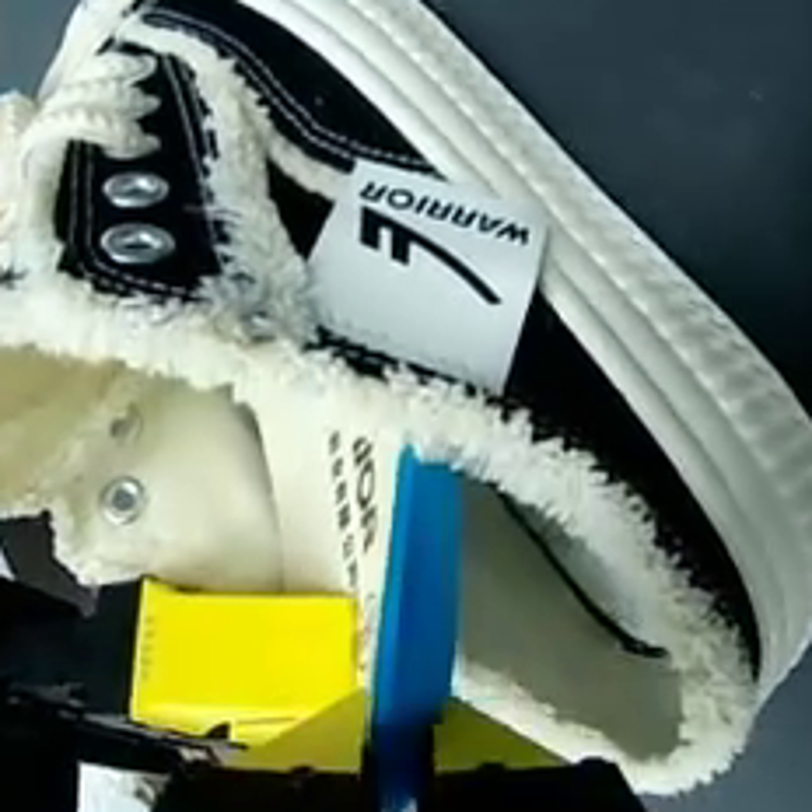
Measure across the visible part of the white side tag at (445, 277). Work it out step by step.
Real size: about 3.3 cm
Endpoints: (321, 239), (528, 303)
Apparent size = sqrt((528 - 321)^2 + (303 - 239)^2) = 217 px
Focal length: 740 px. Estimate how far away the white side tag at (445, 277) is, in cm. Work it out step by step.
Distance from the camera = focal length * real size / apparent size = 740 * 3.3 / 217 = 11.3 cm
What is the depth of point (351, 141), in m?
0.13
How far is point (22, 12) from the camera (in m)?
0.37
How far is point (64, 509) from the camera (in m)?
0.15
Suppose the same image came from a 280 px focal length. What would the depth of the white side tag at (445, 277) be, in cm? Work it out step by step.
Distance from the camera = focal length * real size / apparent size = 280 * 3.3 / 217 = 4.3 cm
